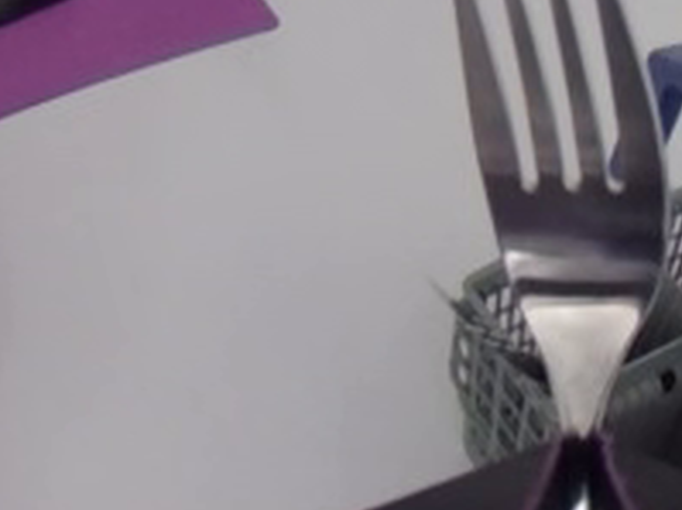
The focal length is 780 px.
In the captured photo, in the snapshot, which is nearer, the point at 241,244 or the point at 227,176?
the point at 241,244

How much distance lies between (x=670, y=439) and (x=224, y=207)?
310 millimetres

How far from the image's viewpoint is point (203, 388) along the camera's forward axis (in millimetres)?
408

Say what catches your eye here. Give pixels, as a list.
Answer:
- metal fork (550, 159)

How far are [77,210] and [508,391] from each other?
335 mm

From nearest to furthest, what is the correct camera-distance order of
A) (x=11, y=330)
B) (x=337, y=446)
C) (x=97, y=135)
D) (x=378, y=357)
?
(x=337, y=446)
(x=378, y=357)
(x=11, y=330)
(x=97, y=135)

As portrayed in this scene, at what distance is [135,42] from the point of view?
0.652m

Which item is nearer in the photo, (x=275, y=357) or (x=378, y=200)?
(x=275, y=357)

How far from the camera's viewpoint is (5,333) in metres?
0.443

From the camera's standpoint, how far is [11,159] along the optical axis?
1.834 ft

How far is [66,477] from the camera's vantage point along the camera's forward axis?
375 mm

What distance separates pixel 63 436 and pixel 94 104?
29.6 cm

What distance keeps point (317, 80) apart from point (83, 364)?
0.288 m

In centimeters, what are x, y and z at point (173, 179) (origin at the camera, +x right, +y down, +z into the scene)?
(-11.7, -5.0, 52.7)

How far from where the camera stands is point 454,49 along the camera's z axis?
623 mm

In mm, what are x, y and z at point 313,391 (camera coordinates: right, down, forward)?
(-16, 70, 402)

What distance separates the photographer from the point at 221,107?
58.0cm

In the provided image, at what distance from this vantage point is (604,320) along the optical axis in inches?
4.18
